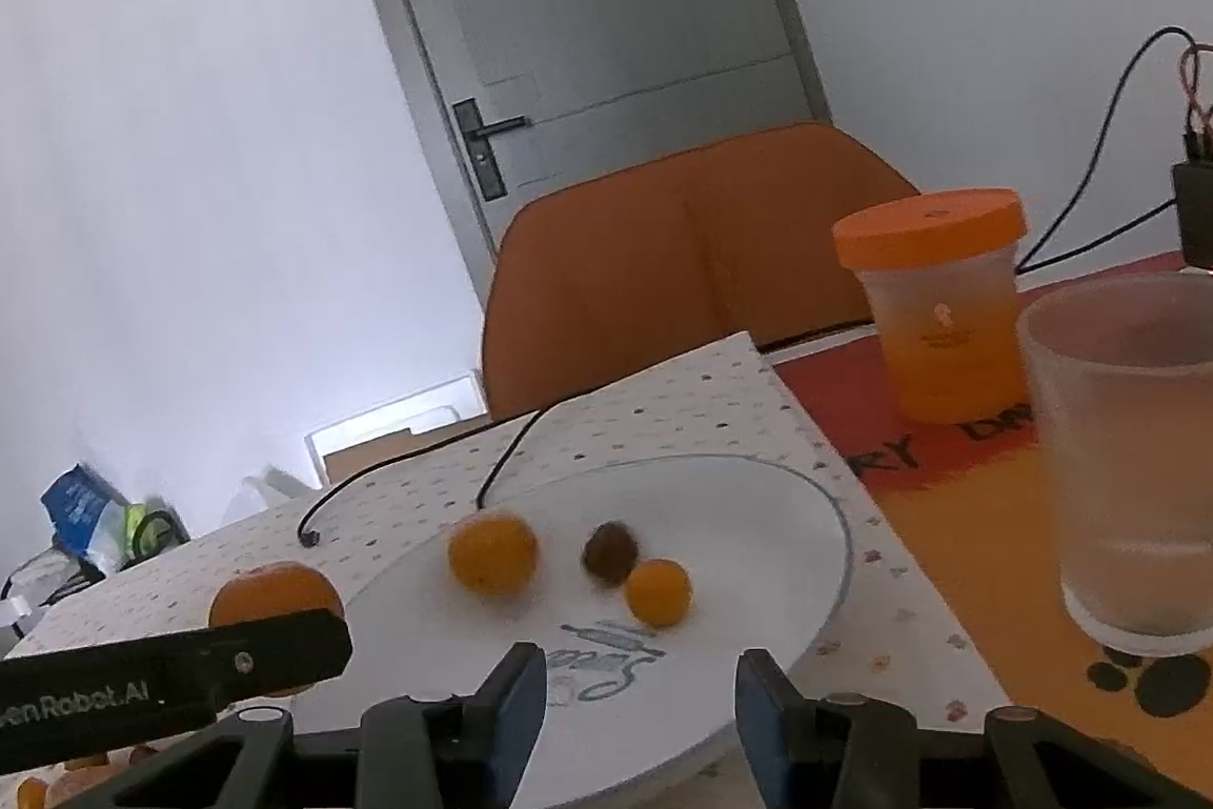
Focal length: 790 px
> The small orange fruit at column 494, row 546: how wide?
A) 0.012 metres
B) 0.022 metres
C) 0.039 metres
C)
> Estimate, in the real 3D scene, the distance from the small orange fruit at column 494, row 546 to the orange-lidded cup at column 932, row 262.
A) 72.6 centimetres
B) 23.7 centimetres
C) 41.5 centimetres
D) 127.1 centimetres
B)
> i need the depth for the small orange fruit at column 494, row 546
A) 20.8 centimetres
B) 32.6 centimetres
B)
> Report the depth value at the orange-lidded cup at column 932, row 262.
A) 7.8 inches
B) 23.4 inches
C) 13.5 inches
C)
